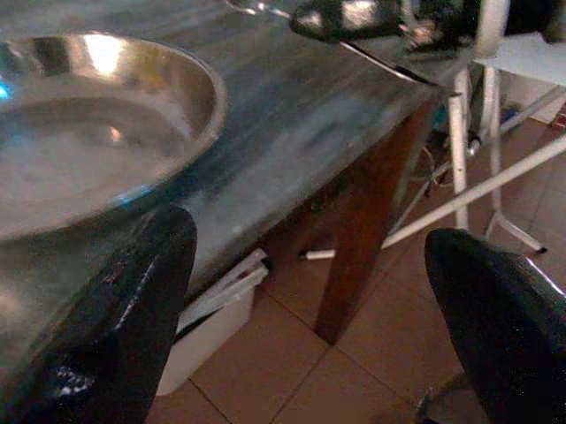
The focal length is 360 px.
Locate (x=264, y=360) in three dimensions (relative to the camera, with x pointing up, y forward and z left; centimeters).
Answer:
(-34.3, 81.9, 5.0)

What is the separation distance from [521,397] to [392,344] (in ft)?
2.914

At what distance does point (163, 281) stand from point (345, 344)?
34.05 inches

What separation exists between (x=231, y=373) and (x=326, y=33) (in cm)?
74.4

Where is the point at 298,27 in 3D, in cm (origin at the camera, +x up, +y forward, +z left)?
(13.5, 26.2, -0.9)

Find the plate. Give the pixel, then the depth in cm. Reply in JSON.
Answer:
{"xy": [97, 132], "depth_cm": 18.3}

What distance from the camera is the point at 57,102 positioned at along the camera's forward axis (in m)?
0.189

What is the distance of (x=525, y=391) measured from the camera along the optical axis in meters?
0.062

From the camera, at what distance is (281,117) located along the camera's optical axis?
0.196 m

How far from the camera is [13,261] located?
11.8 cm

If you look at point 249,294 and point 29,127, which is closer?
point 29,127

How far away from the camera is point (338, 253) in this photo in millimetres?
636

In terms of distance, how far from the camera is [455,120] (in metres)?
0.713

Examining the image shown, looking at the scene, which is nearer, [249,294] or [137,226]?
[137,226]

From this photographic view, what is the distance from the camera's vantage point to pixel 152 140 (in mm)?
185

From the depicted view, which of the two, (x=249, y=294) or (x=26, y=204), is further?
(x=249, y=294)

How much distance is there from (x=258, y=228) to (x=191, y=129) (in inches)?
2.83

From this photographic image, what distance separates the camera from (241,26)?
0.289 metres
